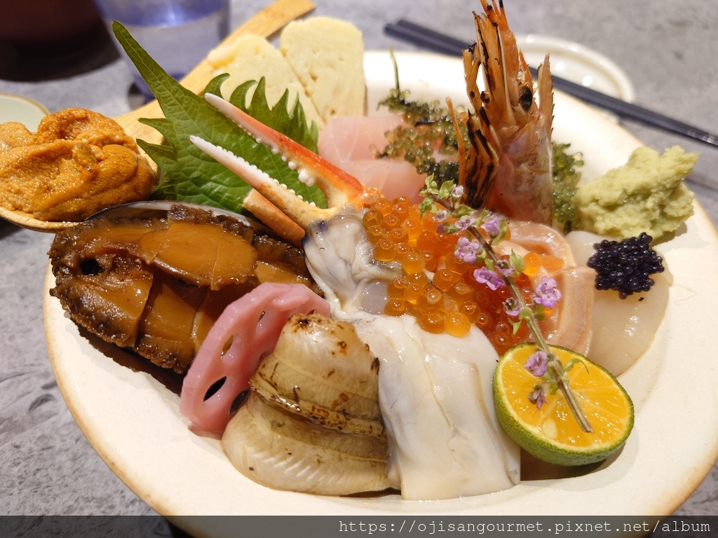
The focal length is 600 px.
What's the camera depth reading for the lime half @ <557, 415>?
0.135 m.
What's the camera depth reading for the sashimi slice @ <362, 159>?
0.210 m.
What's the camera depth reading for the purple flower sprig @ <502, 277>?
0.147 m.
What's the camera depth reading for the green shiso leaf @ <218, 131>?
0.180 m.
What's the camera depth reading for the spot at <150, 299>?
0.150 m.
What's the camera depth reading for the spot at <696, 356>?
0.154 m.
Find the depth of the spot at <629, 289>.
0.160 m.
